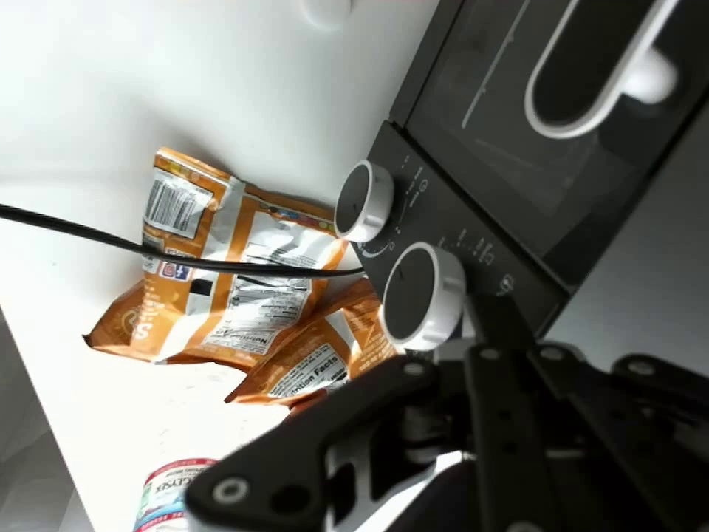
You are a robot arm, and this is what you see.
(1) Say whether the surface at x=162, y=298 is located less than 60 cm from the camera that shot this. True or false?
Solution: True.
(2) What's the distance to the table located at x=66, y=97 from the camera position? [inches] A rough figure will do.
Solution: Approx. 13 in.
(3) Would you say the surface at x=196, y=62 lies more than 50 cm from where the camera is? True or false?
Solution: False.
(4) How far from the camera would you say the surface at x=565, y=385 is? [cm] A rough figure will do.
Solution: Approx. 11 cm.
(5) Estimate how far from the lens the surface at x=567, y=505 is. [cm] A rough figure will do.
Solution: Approx. 8 cm.
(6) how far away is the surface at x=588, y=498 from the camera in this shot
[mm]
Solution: Approx. 83 mm.
